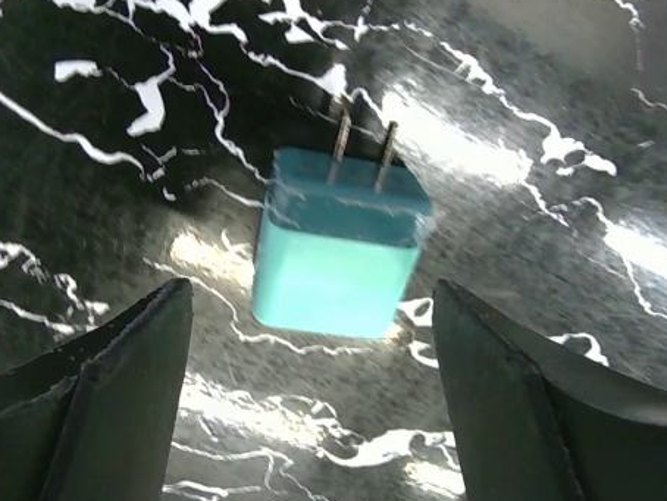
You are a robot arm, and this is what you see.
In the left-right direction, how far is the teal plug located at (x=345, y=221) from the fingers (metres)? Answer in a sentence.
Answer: The side offset from the fingertips to the teal plug located at (x=345, y=221) works out to 0.009 metres to the right.
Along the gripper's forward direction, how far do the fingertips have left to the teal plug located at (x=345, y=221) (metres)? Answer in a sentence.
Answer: For the fingertips to be even with the teal plug located at (x=345, y=221), the arm must advance 0.012 metres.
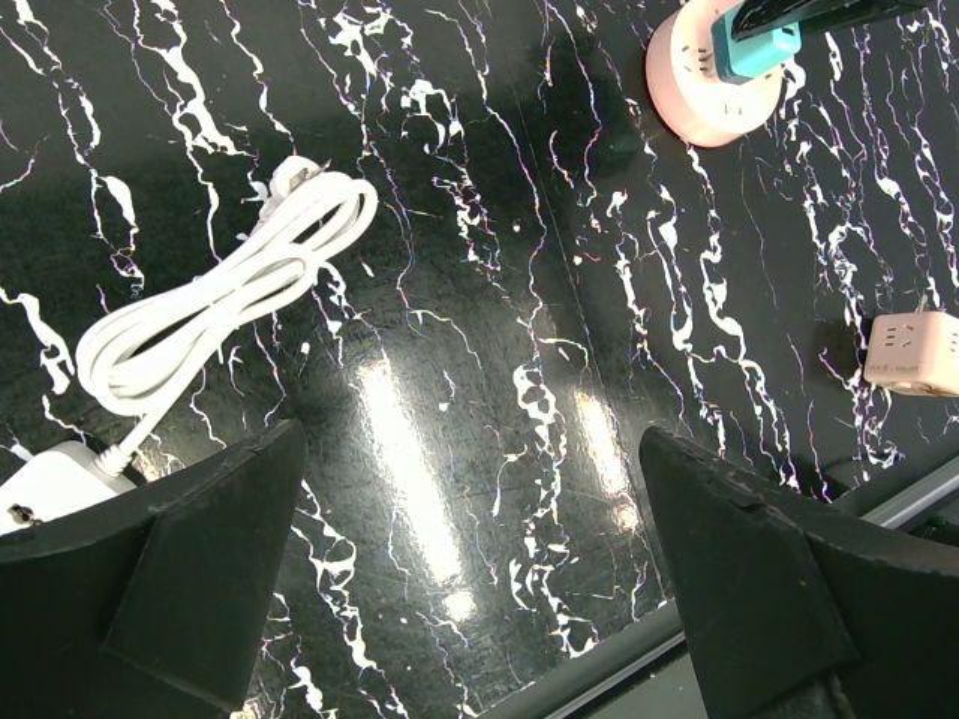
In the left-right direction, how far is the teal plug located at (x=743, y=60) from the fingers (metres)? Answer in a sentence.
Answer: The side offset from the fingertips to the teal plug located at (x=743, y=60) works out to 0.166 metres to the right.
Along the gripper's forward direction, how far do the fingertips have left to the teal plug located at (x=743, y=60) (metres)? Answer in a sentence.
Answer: For the fingertips to be even with the teal plug located at (x=743, y=60), the arm must advance 0.303 metres.
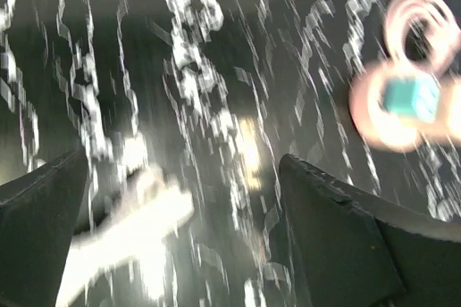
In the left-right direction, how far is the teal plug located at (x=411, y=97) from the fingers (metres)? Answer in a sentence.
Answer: The side offset from the fingertips to the teal plug located at (x=411, y=97) works out to 0.234 metres to the right.
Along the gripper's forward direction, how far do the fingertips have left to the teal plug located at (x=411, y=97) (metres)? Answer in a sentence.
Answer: For the fingertips to be even with the teal plug located at (x=411, y=97), the arm must advance 0.171 metres.
